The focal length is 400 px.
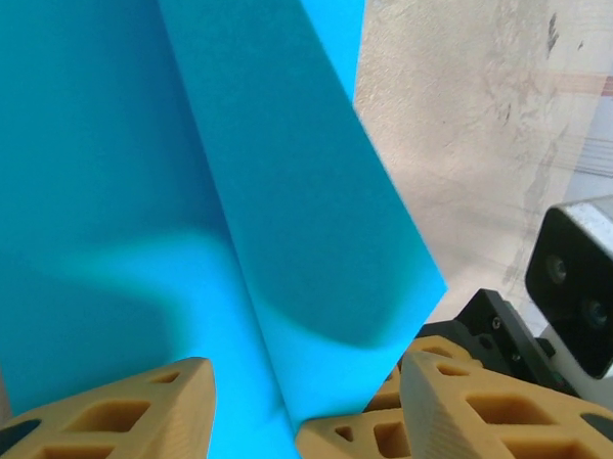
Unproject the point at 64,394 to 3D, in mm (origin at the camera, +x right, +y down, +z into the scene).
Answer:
(-49, 34, 80)

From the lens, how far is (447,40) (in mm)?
158

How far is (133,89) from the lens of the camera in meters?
0.073

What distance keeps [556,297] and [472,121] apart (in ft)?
0.353

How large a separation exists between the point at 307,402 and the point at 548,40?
0.276 m

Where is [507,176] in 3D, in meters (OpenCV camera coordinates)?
(0.144, -0.038, 0.287)

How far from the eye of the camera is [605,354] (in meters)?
0.114

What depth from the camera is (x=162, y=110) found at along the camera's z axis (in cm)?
7.8

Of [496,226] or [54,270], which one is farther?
[496,226]

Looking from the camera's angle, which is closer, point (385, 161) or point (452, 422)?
point (452, 422)

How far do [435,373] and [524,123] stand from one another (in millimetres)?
259

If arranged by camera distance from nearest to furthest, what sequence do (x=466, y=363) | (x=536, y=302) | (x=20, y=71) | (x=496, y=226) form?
1. (x=20, y=71)
2. (x=466, y=363)
3. (x=536, y=302)
4. (x=496, y=226)

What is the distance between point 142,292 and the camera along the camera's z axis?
8.7 centimetres

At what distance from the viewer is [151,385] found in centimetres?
7.6

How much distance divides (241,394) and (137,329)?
1.74 inches

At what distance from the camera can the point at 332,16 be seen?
0.339ft

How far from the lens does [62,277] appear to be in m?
0.073

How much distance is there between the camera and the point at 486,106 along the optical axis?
21.4cm

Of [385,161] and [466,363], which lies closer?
[466,363]

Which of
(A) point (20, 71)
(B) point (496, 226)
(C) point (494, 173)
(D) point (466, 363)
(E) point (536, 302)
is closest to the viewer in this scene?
(A) point (20, 71)

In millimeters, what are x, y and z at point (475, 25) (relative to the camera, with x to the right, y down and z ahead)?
(74, -90, 173)

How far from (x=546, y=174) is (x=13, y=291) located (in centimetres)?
44.4

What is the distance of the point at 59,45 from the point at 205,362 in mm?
66
